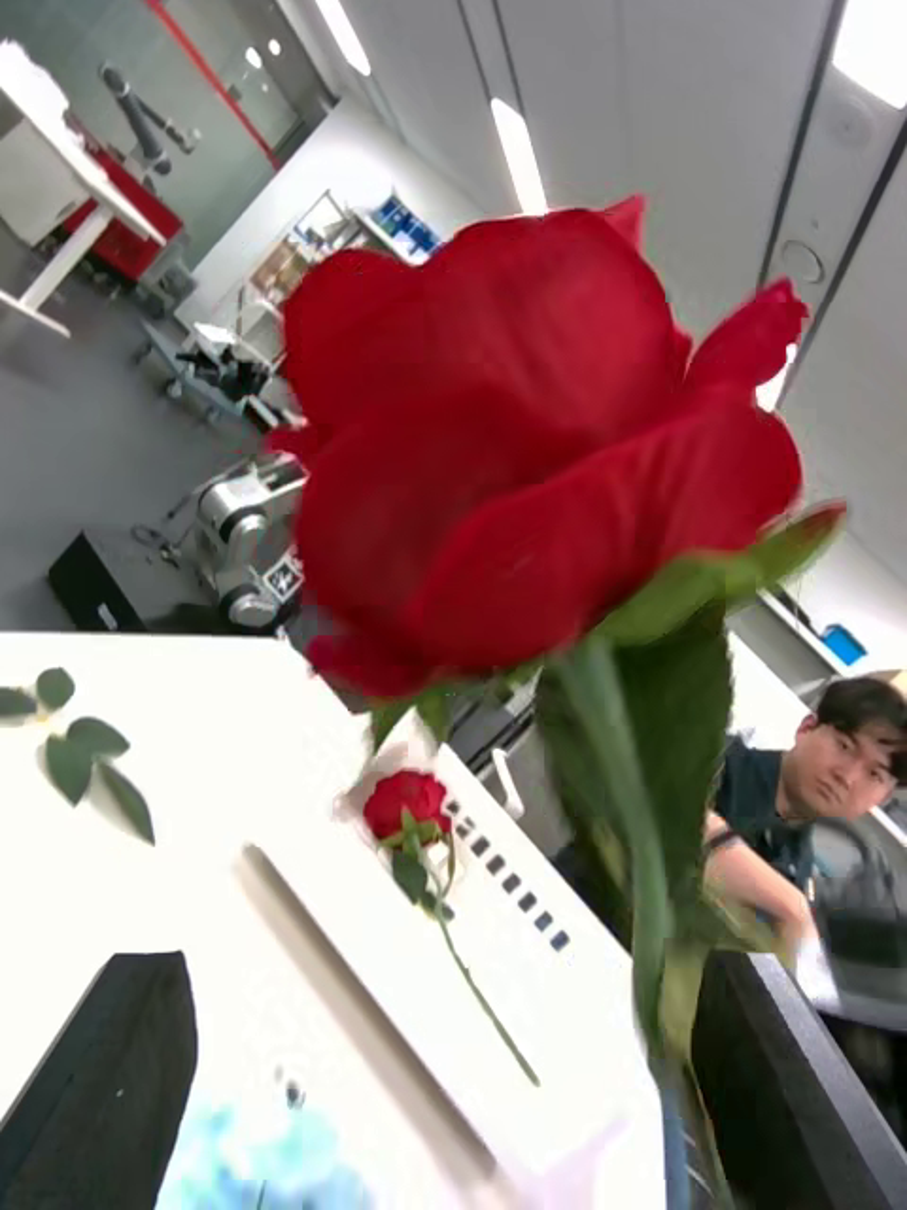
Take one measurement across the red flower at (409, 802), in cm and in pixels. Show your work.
Real size ≈ 8.3 cm
Opposite edges: (364, 808), (443, 798)
Apparent size = sqrt((443 - 364)^2 + (808 - 798)^2) = 80 px
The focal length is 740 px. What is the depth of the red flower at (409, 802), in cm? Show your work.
Depth = focal length * real size / apparent size = 740 * 8.3 / 80 = 76.8 cm
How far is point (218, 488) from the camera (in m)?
2.025
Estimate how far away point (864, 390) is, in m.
3.814
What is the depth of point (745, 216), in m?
3.525
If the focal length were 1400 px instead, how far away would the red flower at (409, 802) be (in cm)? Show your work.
Depth = focal length * real size / apparent size = 1400 * 8.3 / 80 = 145.3 cm
